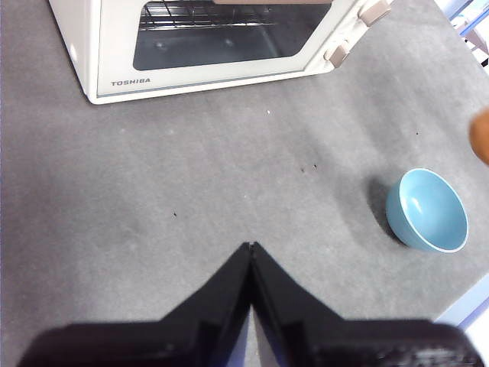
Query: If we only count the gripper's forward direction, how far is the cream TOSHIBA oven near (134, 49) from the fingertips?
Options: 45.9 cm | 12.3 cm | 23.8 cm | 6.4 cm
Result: 23.8 cm
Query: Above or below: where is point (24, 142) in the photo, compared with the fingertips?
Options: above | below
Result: above
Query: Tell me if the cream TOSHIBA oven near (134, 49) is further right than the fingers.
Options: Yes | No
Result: No
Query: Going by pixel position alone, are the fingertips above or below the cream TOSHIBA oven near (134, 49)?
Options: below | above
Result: below
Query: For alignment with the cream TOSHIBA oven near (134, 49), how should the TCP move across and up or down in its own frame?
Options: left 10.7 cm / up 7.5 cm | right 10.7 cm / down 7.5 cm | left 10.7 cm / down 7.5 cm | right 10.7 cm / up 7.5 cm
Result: left 10.7 cm / up 7.5 cm
